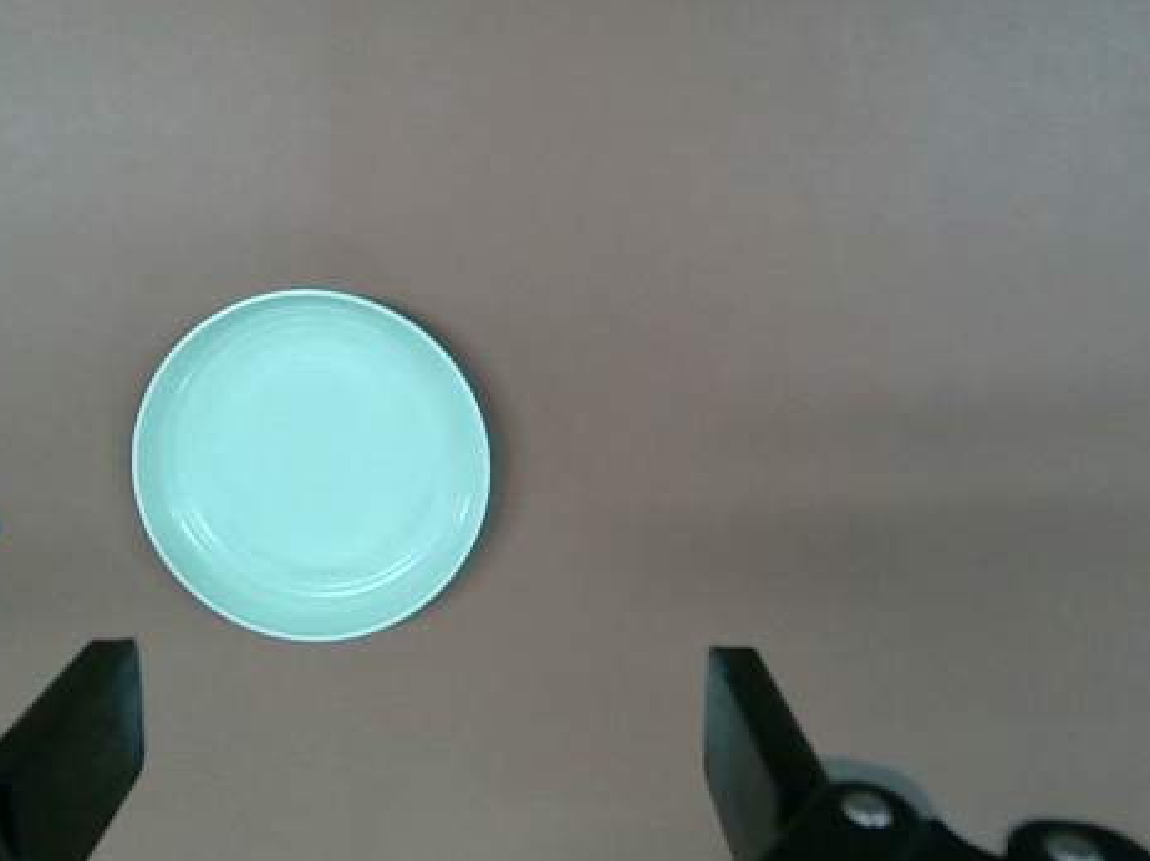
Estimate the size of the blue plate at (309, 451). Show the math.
Physical span ≈ 19.8 cm
Edge pixels: (133, 464), (489, 464)
Span in the image = 489 − 133 = 356 px
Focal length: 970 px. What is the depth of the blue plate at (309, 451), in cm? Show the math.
Distance = focal length × physical span ÷ span in the image = 970 × 19.8 ÷ 356 = 53.9 cm
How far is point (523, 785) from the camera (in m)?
0.572
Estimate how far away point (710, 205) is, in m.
0.535
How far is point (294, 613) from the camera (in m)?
0.551
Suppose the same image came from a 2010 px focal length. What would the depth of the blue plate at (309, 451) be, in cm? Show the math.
Distance = focal length × physical span ÷ span in the image = 2010 × 19.8 ÷ 356 = 111.8 cm
